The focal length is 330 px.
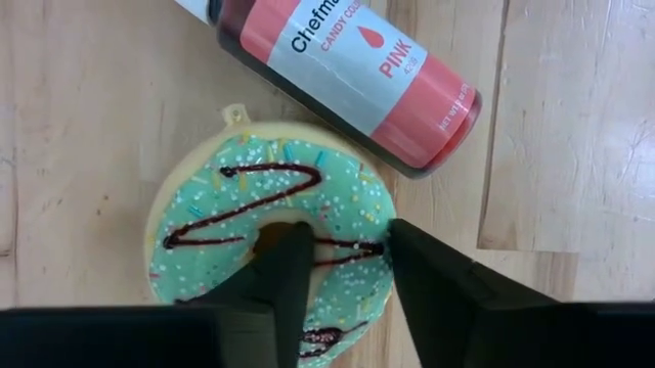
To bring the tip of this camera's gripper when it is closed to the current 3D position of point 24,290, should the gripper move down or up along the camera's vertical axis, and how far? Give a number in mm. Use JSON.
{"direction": "down", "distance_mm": 22}

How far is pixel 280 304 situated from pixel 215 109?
0.081m

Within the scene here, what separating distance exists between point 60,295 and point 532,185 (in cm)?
18.4

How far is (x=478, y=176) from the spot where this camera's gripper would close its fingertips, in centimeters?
5.5

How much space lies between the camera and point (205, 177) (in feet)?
0.313

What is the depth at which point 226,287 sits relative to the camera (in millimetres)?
63

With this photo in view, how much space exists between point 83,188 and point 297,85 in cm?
8.9

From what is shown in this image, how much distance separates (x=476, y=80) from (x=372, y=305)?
3.49 inches

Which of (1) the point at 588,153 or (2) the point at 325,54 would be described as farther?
(1) the point at 588,153

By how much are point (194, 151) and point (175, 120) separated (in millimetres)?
24

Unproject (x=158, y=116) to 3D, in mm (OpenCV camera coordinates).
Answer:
(-60, -24, 118)

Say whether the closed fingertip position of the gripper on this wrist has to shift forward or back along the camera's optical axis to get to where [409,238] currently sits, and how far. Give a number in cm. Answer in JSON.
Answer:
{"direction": "back", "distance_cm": 2.0}

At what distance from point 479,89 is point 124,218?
139mm

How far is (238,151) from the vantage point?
9.5cm

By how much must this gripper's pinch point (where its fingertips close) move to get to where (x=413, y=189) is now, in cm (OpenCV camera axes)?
(2.2, -1.6, 1.7)

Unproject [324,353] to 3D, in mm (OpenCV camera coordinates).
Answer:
(0, 53, 102)

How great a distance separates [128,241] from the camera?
12.2 centimetres

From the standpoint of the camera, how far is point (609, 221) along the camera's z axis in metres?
0.132

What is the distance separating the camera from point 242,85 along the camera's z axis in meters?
0.119

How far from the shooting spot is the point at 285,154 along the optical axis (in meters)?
0.095

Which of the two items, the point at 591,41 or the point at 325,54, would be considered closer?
the point at 325,54

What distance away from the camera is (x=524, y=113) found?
125mm

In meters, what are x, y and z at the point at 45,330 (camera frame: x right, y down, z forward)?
(-0.030, 0.016, 0.035)

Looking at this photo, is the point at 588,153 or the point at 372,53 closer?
the point at 372,53

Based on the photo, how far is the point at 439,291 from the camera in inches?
2.78
